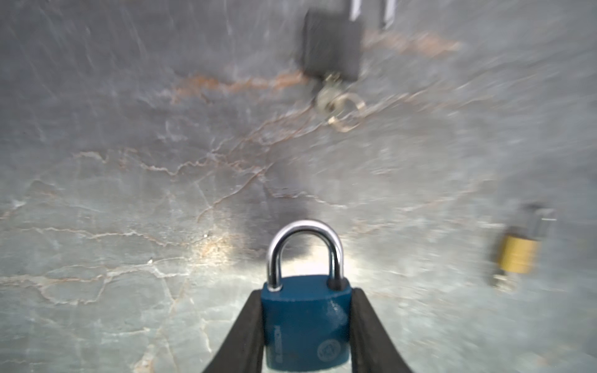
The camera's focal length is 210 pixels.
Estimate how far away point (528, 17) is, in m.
0.138
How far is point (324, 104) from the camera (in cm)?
11.9
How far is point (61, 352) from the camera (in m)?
0.122
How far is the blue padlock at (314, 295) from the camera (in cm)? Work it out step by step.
Real size ≈ 3.6 cm
Opposite edges: (261, 295), (350, 295)
Size in pixels = 350 − 261 = 89 px
Distance = focal length × real size ÷ size in pixels = 210 × 3.6 ÷ 89 = 8.5 cm
